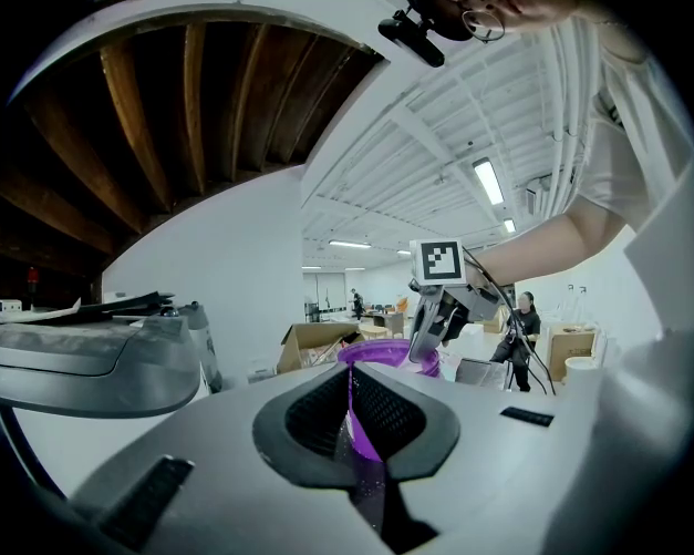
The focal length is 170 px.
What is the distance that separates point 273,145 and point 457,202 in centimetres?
301.2

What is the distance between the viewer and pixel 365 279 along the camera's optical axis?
16.107 ft

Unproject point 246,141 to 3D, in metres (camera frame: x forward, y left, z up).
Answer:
(0.914, 0.741, 1.003)

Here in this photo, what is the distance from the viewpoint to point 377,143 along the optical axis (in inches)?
57.50

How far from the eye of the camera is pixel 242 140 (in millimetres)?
894

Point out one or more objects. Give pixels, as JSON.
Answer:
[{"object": "purple strip", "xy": [364, 445]}]

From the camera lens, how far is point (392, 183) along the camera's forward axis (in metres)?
2.177

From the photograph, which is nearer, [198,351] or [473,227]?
[198,351]

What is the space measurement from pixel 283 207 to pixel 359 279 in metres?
3.634

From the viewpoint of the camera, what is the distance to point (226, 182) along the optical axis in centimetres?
110.1

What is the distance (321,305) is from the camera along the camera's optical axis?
4.637 meters

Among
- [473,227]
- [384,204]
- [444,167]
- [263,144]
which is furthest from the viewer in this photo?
[473,227]

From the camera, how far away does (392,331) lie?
4.396m

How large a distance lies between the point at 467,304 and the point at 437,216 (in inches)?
145.33

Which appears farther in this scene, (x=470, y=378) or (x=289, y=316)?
(x=289, y=316)

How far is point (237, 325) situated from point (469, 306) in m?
1.571

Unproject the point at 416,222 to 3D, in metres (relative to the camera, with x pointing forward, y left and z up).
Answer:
(3.488, -1.566, 1.248)

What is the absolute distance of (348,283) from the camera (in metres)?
5.007
